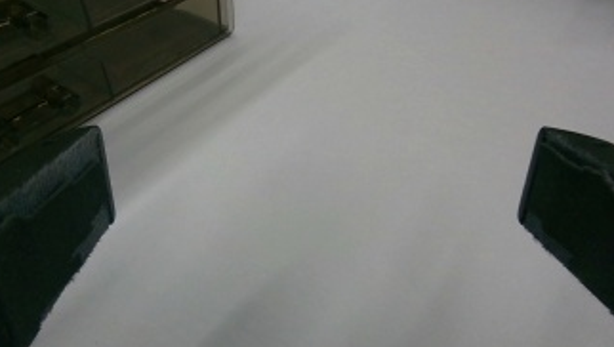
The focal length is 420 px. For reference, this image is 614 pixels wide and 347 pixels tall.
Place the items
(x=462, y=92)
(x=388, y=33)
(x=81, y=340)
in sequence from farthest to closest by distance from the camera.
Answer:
(x=388, y=33) → (x=462, y=92) → (x=81, y=340)

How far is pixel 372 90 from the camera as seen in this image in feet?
0.666

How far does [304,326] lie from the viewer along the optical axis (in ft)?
0.400

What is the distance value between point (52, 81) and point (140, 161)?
0.146 feet

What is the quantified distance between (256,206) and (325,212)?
25 millimetres

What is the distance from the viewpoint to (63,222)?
0.226 ft

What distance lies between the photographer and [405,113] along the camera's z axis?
19.2 centimetres

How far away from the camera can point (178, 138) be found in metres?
0.172

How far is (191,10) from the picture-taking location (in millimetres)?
196

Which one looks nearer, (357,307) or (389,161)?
(357,307)

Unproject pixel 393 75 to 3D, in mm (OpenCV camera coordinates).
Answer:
(44, -51, 213)

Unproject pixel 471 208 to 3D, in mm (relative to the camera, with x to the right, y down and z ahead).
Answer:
(61, 13, 156)

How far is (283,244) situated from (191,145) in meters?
0.061

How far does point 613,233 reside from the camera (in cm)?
6.8

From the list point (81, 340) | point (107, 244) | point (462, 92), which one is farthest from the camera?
point (462, 92)

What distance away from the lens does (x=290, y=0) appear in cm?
26.5

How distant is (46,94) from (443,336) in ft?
0.531

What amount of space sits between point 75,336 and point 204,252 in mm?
43

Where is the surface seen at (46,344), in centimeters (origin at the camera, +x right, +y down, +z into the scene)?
(-7.2, 4.7, 11.3)

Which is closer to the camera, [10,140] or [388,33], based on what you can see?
[10,140]

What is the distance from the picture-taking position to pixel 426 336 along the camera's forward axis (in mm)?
123

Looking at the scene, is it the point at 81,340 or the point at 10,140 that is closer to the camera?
the point at 81,340

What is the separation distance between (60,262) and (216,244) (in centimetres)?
7.1
